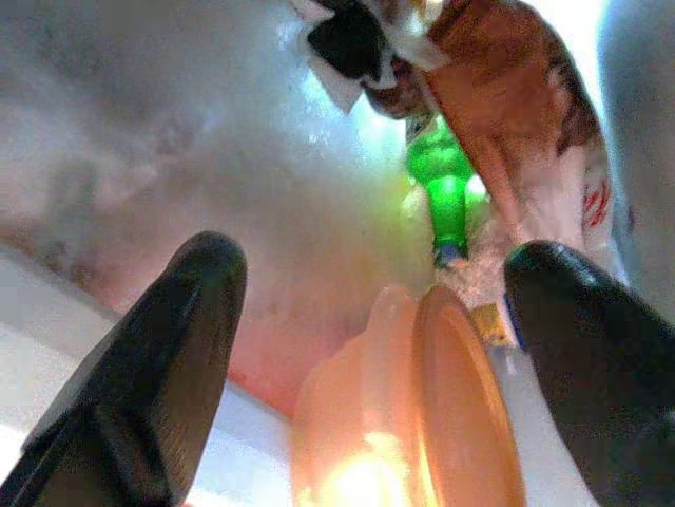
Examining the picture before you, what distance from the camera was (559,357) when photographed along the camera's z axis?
81 millimetres

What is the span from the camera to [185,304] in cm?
6.9

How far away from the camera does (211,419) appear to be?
0.268 ft

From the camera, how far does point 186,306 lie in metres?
0.07

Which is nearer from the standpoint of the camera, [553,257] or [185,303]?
[185,303]

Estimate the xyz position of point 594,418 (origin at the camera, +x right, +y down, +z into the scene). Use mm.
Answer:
(43, 28, 71)

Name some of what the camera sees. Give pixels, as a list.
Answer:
- green bottle [443, 201]
- orange tub [422, 421]

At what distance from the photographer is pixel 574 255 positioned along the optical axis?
0.292ft

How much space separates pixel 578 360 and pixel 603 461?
0.63 inches

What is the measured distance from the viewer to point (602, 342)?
0.220 feet

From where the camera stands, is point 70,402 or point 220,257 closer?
point 70,402

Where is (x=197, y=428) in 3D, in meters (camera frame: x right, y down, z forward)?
(-0.025, 0.030, 0.074)

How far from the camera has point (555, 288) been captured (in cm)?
8.2

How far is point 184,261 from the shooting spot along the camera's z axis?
0.08m

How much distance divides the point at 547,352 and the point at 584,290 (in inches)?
0.69
